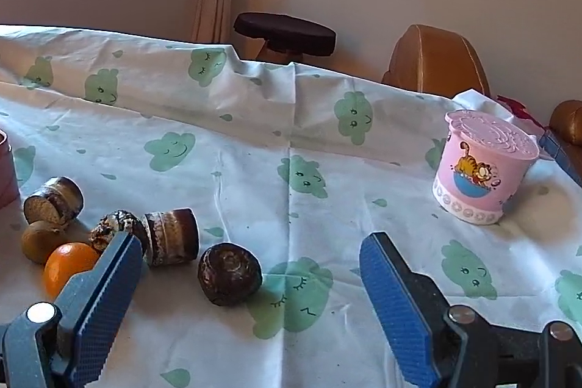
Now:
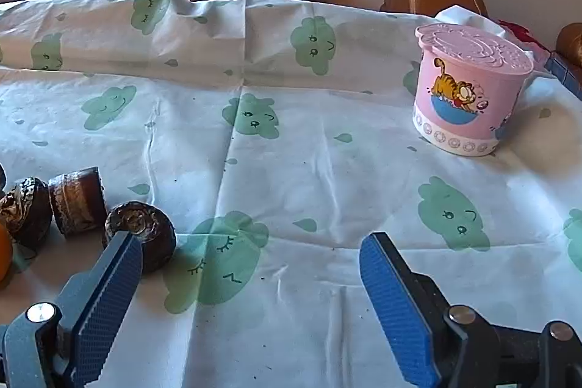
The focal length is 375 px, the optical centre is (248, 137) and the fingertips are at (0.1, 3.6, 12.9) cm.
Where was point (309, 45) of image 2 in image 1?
[350, 117]
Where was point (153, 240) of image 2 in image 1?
[248, 277]
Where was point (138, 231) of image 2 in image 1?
[233, 268]
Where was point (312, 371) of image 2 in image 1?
[377, 385]
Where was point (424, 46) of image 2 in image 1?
[454, 131]
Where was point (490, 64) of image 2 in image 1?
[506, 150]
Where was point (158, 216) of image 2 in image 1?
[250, 258]
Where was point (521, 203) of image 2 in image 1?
[521, 264]
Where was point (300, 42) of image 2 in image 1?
[342, 113]
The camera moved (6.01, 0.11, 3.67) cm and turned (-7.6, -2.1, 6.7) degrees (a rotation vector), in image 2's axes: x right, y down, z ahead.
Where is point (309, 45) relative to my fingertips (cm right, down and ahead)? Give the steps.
Same point in image 1: (350, 117)
Lens distortion: small
With the camera's turn undone = (350, 117) rotated by (7.6, 2.1, -6.7) degrees = (361, 53)
Parallax in x = 361 − 309 = 52 px
Pixels from centre = 361 − 248 = 113 px
Depth = (focal length × move right − pixels from centre × move ahead) ÷ parallax = (375 × 6.01 − 113 × 3.67) ÷ 52 = (2253.75 − 414.71) ÷ 52 = 1839.04 ÷ 52 = 35.4 cm
Right of the camera ≈ 5.9 cm
Down from the camera ≈ -9.0 cm
Offset = (right, down, depth) − fingertips = (5.9, -9.0, 35.4) − (0.1, 3.6, 12.9) = (5.8, -12.6, 22.5) cm
Between the fingers? no
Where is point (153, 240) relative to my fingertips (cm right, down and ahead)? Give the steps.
Same point in image 1: (248, 277)
Lens distortion: small
With the camera's turn undone = (248, 277) rotated by (7.6, 2.1, -6.7) degrees = (274, 221)
Parallax in x = 274 − 153 = 121 px
Pixels from centre = 274 − 248 = 26 px
Depth = (focal length × move right − pixels from centre × move ahead) ÷ parallax = (375 × 6.01 − 26 × 3.67) ÷ 121 = (2253.75 − 95.42) ÷ 121 = 2158.33 ÷ 121 = 17.8 cm
Right of the camera ≈ -4.8 cm
Down from the camera ≈ 5.1 cm
Offset = (right, down, depth) − fingertips = (-4.8, 5.1, 17.8) − (0.1, 3.6, 12.9) = (-4.9, 1.5, 4.9) cm
Between the fingers? no
